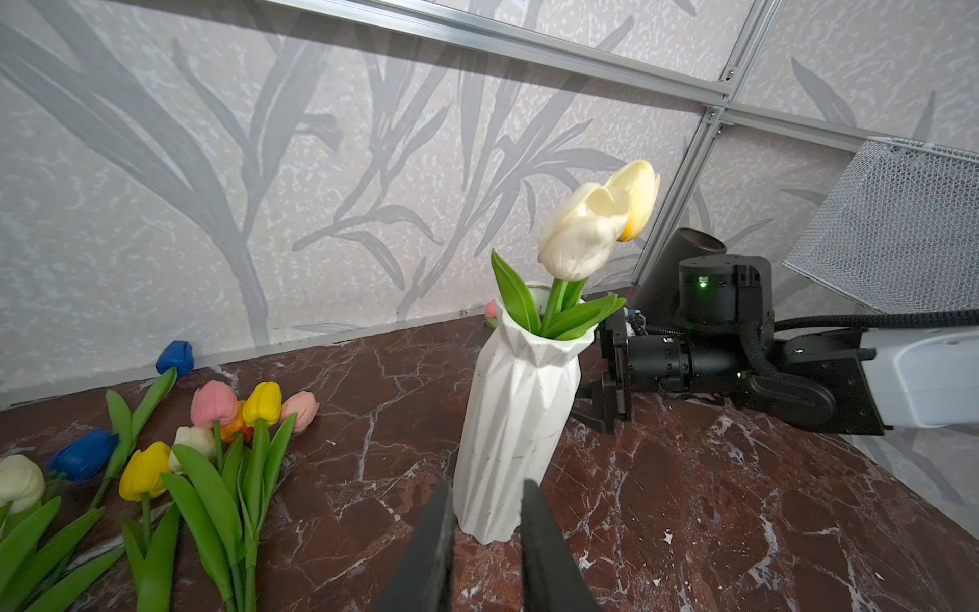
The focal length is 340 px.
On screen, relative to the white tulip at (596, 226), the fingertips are lower.
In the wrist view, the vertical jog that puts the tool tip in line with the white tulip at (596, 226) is 1.7 in up.
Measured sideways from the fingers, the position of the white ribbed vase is 1.1 in to the right.
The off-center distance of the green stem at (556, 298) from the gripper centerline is 1.8 in to the right.
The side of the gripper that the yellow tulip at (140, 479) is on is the left.
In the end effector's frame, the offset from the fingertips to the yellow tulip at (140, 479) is 12.0 in to the left, 7.0 in down and 5.9 in forward.
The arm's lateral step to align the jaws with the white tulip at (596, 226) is 2.3 in to the right.
